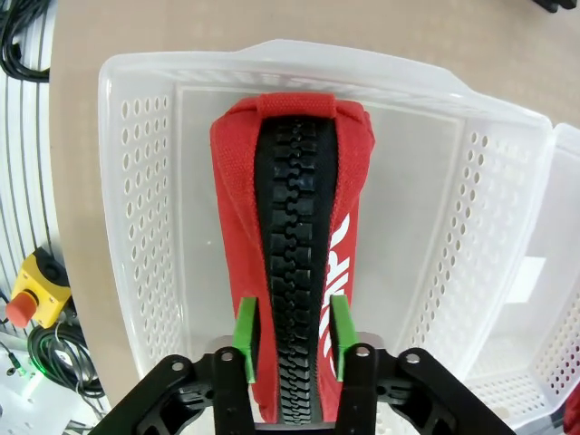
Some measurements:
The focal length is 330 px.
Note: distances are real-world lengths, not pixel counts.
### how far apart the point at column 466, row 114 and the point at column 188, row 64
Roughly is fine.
16 centimetres

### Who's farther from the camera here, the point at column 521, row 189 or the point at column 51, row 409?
the point at column 51, row 409

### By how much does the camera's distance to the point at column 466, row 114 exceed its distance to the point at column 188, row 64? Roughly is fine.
6 centimetres

